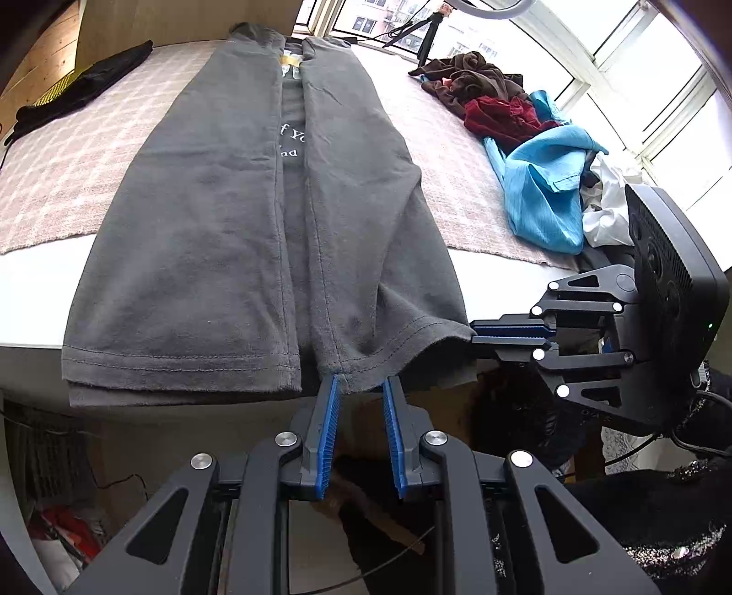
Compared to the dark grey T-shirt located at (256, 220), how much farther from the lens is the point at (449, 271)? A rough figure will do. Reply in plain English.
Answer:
Depth difference is 0.03 m.
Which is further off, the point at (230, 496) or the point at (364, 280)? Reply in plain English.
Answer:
The point at (364, 280) is farther.
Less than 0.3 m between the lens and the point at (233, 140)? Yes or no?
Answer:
yes
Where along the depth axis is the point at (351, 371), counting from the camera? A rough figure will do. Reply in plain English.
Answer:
Around 0.14 m.
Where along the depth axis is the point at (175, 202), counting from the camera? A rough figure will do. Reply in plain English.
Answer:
Close to 0.14 m.
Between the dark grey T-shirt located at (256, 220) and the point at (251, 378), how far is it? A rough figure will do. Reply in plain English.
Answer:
roughly 0.09 m
